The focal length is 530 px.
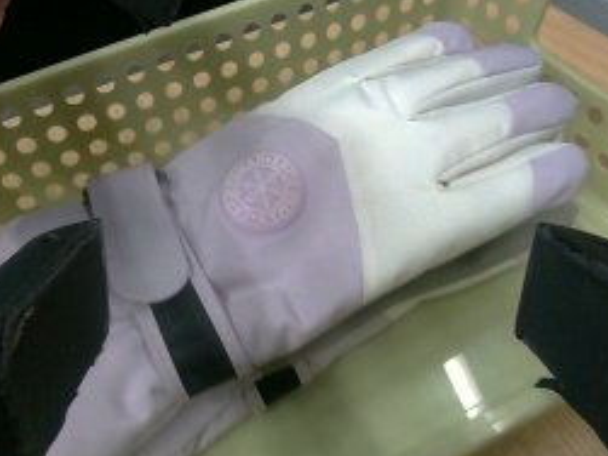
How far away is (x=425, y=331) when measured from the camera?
0.222 metres

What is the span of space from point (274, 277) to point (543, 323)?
10.0 cm

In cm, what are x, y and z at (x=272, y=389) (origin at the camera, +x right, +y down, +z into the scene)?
(-1.1, 5.7, 18.6)

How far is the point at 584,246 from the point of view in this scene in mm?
83

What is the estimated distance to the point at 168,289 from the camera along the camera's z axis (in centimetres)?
16.3

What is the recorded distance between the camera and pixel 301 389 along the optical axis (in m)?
0.208

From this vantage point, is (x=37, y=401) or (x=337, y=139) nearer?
(x=37, y=401)

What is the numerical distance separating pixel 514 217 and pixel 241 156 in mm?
98

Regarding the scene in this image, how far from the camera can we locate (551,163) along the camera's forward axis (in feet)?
0.635

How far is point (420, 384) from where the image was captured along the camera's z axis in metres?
0.210

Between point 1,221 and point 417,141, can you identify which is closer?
point 417,141

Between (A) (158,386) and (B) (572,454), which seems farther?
(B) (572,454)

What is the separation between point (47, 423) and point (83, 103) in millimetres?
194

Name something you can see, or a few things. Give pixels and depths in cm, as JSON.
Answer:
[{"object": "round badge", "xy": [257, 195], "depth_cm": 18.3}]

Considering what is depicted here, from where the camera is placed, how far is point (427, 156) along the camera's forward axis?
0.622ft

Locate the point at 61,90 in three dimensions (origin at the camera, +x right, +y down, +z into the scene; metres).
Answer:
(-0.106, -0.060, 0.221)

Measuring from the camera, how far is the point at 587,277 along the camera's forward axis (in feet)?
0.260

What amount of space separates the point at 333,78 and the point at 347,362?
11.5 centimetres
